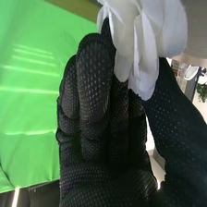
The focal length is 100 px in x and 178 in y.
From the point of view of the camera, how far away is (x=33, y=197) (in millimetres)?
1935

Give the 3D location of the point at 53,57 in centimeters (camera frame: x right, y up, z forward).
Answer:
(-48.9, 24.2, 99.0)

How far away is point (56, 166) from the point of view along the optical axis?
1244 millimetres

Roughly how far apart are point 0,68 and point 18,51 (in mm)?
152

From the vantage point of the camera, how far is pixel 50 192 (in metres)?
2.108

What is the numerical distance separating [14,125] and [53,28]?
603 millimetres

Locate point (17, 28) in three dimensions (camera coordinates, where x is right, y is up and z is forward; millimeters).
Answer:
(-704, 342, 842)

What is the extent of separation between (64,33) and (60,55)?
0.393 ft

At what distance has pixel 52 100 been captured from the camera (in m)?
1.058

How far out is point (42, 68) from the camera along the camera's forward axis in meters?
0.966

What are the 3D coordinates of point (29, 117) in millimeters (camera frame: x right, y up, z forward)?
(-709, -79, 974)

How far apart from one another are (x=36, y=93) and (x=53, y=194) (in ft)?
5.361

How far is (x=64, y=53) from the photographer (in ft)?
3.374

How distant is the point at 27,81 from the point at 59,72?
275mm

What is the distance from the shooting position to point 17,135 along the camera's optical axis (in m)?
0.946

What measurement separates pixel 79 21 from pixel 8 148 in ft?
3.035

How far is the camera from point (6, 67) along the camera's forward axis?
84.6 centimetres

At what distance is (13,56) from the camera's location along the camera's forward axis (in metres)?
0.856
